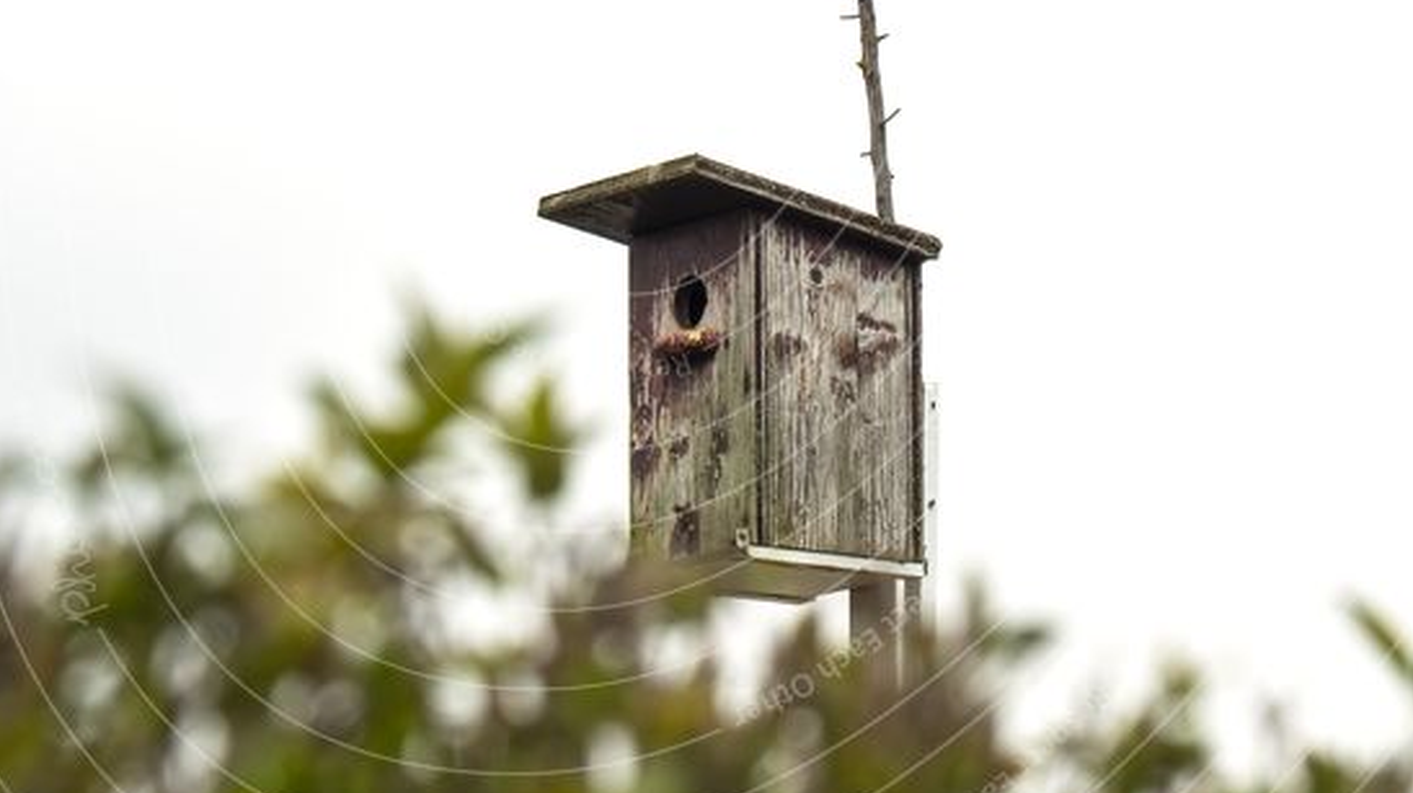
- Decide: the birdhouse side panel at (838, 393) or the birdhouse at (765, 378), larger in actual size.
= birdhouse
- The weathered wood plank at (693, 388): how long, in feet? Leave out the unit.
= 0.8
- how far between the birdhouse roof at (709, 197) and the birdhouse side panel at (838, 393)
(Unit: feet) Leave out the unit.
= 0.6
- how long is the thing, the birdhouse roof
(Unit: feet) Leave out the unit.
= 0.9
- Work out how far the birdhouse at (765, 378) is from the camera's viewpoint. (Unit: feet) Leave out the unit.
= 7.5
